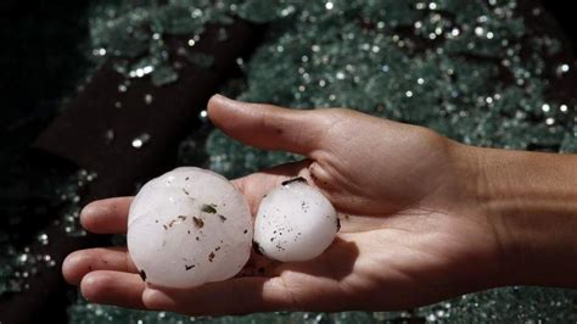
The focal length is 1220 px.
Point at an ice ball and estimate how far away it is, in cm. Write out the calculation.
Position in the image: (189, 229)
Edge pixels: (128, 243), (250, 216)
Span in pixels = √((250 - 128)² + (243 - 216)²) = 125 px
True span ≈ 5.2 cm
Distance from the camera = focal length × true span / span in pixels = 1220 × 5.2 / 125 = 50.8 cm
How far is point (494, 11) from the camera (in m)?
0.705
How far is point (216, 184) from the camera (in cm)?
52.4
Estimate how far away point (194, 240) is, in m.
0.506
